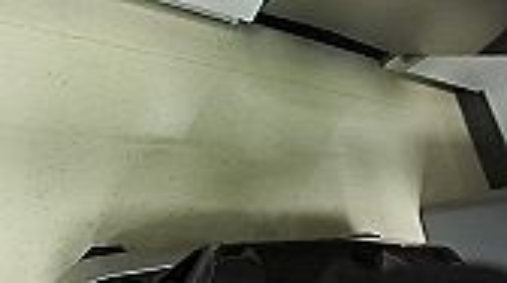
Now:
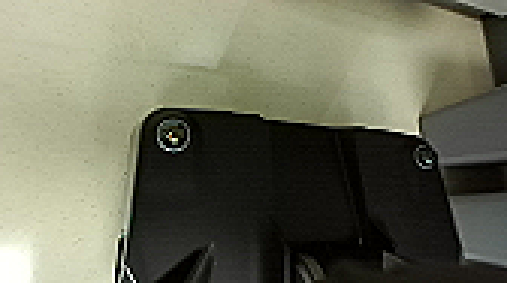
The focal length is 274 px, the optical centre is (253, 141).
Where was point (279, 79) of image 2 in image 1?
[260, 157]
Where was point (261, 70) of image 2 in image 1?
[238, 148]
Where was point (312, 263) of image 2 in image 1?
out of view
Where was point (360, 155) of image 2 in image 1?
out of view
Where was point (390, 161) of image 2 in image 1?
out of view
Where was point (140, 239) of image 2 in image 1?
out of view
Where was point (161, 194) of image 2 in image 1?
out of view
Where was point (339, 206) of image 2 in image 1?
out of view
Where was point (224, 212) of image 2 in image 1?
out of view
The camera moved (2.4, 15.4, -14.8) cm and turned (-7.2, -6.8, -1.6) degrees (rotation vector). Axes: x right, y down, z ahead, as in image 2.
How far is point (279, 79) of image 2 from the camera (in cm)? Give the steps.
Same point in image 1: (260, 157)
Lens distortion: small
With the camera's turn undone = (260, 157) rotated by (7.2, 6.8, 1.6) degrees = (293, 123)
Parallax in y = 123 - 79 = 44 px
Pixels from centre = 123 - 141 = -18 px
Depth = (focal length · move down - pixels from centre · move ahead) / parallax = (274 · 15.4 - (-18) · (-14.8)) / 44 = (4219.6 - 266.4) / 44 = 3953.2 / 44 = 89.8 cm
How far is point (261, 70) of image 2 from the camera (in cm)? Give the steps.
Same point in image 1: (238, 148)
Lens distortion: small
With the camera's turn undone = (238, 148) rotated by (7.2, 6.8, 1.6) degrees = (271, 113)
Parallax in y = 113 - 70 = 43 px
Pixels from centre = 113 - 141 = -28 px
Depth = (focal length · move down - pixels from centre · move ahead) / parallax = (274 · 15.4 - (-28) · (-14.8)) / 43 = (4219.6 - 414.4) / 43 = 3805.2 / 43 = 88.5 cm
